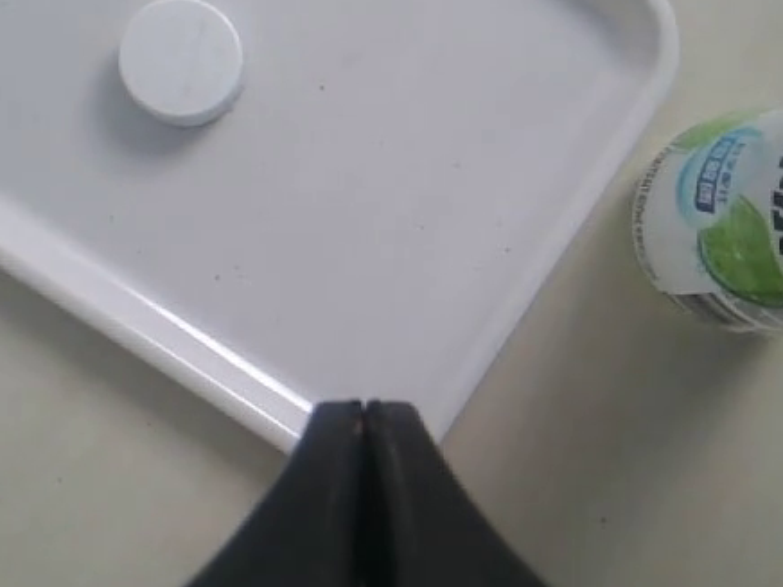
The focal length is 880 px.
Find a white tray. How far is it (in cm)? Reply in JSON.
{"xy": [460, 61], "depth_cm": 30.4}
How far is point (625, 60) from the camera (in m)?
0.308
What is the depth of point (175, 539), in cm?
29.0
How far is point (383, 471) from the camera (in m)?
0.096
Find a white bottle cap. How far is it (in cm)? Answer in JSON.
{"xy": [180, 52], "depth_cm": 28.8}
